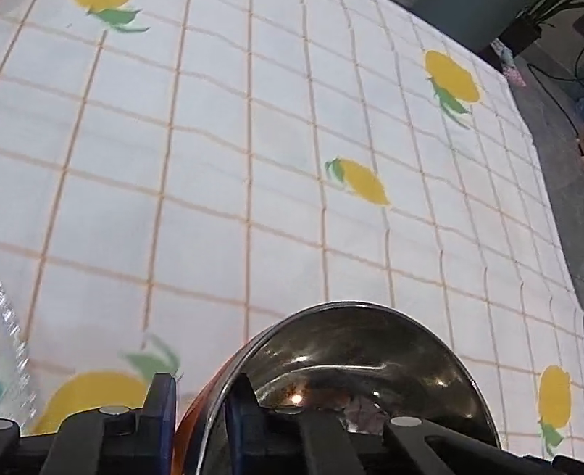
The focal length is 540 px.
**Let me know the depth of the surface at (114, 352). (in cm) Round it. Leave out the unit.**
21

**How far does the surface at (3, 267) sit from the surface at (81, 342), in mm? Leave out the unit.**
44

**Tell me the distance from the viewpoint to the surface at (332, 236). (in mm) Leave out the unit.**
306

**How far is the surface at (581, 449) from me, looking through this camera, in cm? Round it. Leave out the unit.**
37

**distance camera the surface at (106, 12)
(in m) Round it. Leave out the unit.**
0.30

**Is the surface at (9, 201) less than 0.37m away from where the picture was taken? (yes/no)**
Yes.

